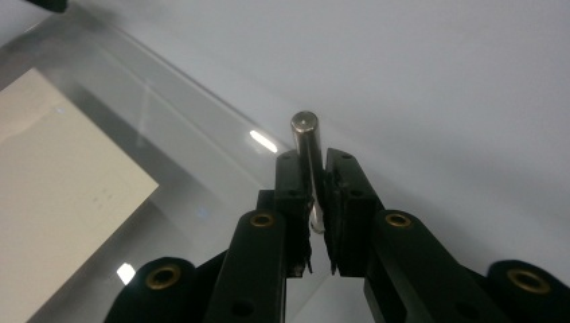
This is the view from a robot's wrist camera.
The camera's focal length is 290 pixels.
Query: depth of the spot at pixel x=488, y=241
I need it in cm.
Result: 13.4 cm
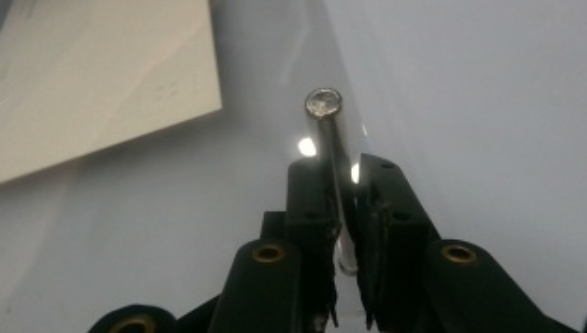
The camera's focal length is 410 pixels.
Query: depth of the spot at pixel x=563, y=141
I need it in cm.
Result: 17.1 cm
